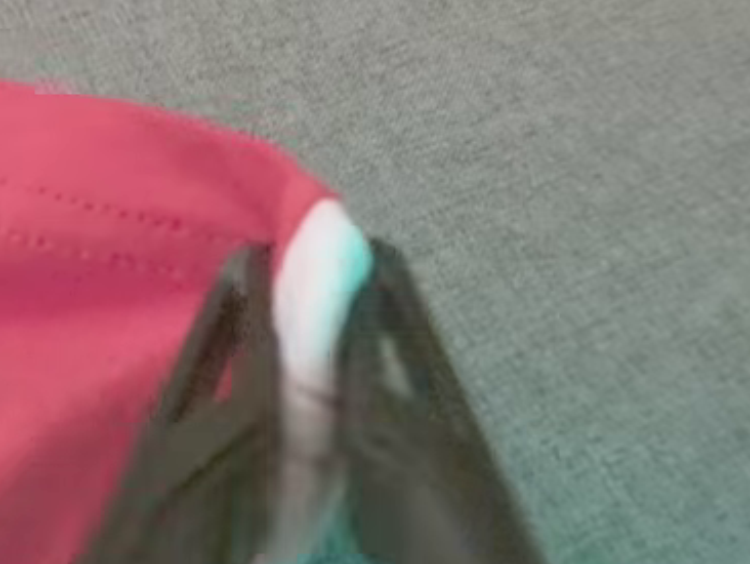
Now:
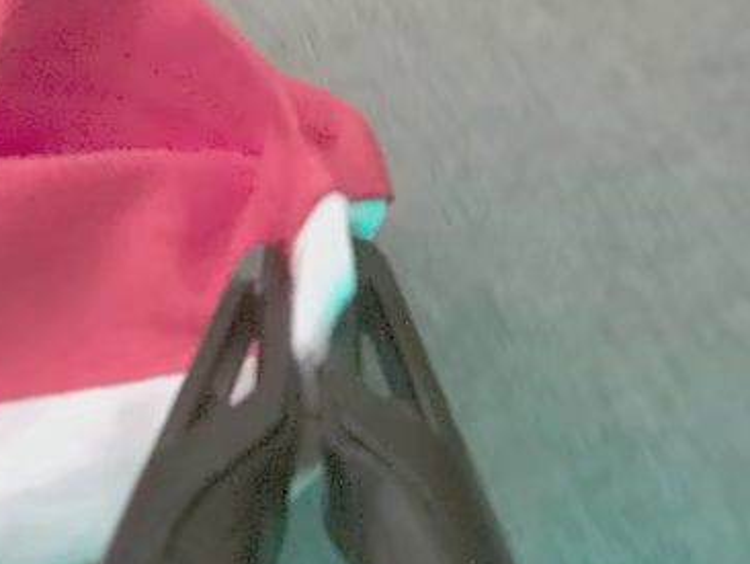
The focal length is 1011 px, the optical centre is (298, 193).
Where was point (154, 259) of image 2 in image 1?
out of view
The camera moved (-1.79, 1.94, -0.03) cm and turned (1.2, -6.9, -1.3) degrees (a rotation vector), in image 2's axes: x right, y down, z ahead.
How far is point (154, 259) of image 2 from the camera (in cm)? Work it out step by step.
Match in image 1: out of view, so can't triangulate
Depth by eye ≈ 12.1 cm
